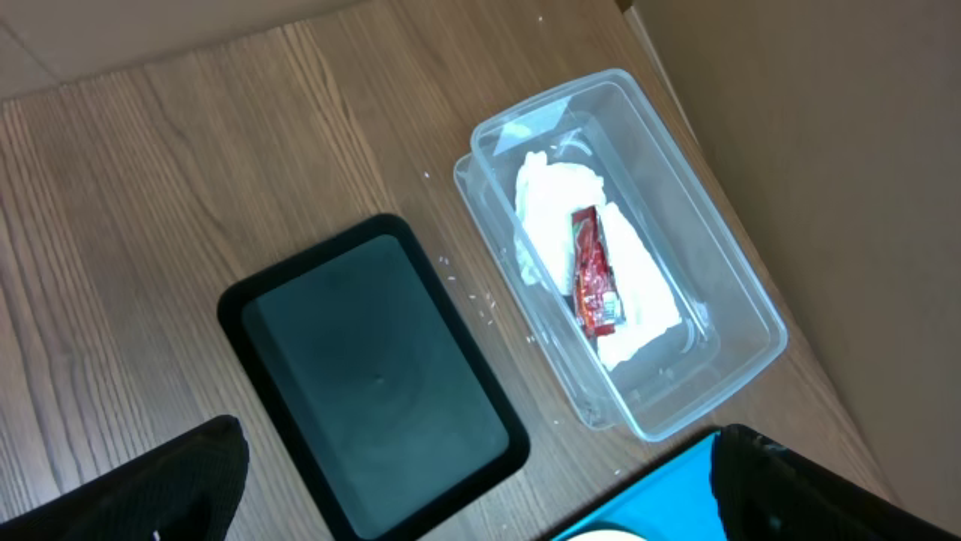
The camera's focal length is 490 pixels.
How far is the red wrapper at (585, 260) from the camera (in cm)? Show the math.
Physical span ≈ 12.8 cm
Endpoints: (573, 214), (605, 333)
Apparent span = √((605 - 573)² + (333 - 214)²) = 123 px
Depth = focal length × physical span / apparent span = 490 × 12.8 / 123 = 51.0 cm
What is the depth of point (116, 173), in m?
0.455
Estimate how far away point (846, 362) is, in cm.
54.7
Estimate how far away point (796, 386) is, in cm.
56.7
